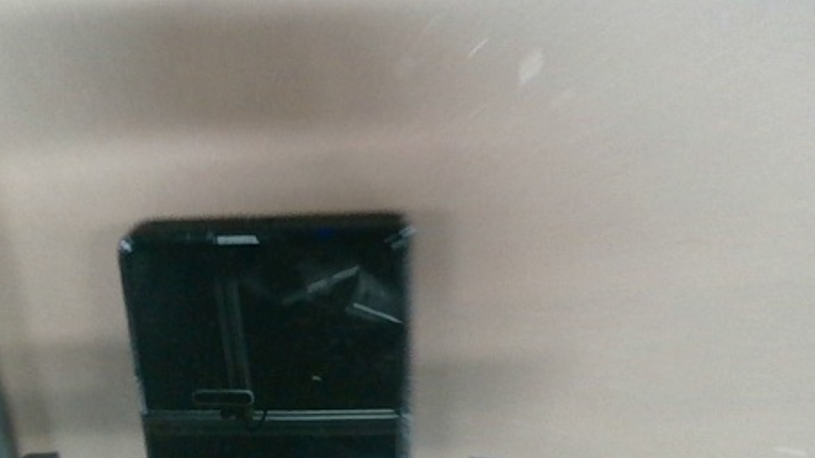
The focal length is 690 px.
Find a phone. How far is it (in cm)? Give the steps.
Position in the image: (269, 401)
Edges: (145, 431), (406, 431)
Apparent size = 406 − 145 = 261 px
True size ≈ 6.7 cm
Distance from the camera = focal length × true size ÷ apparent size = 690 × 6.7 ÷ 261 = 17.7 cm
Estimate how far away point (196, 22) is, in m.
0.156
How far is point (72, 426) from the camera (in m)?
0.194
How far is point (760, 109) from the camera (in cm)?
16.1
